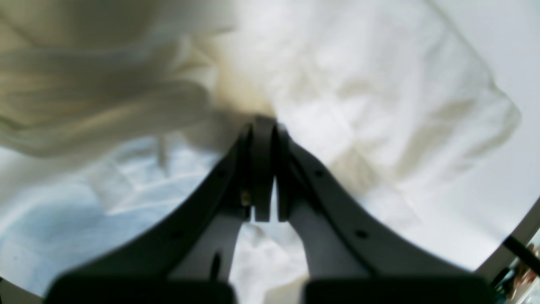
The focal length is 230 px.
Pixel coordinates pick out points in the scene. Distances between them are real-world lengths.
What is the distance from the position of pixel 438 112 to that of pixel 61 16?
9.07 inches

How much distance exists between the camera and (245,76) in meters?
0.13

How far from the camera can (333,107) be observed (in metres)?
0.15

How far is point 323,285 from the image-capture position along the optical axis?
0.128 feet

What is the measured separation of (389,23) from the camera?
0.14m

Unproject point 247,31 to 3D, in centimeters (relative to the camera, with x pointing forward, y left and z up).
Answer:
(11.9, 1.2, 6.2)

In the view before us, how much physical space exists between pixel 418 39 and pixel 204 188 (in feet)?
0.51

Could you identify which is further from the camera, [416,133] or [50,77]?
[416,133]

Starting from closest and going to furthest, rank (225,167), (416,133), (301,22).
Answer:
(225,167) → (301,22) → (416,133)

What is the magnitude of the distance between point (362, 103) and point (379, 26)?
45mm

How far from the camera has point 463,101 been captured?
0.17 m

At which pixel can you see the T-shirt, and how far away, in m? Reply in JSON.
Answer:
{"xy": [380, 83], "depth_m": 0.150}

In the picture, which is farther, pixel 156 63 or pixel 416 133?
pixel 416 133

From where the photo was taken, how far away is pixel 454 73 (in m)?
0.16

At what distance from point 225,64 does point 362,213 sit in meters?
0.10

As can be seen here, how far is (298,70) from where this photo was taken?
13.3cm

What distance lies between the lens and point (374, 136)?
166 mm

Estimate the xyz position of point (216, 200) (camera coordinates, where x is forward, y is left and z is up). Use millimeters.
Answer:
(71, 17, -15)
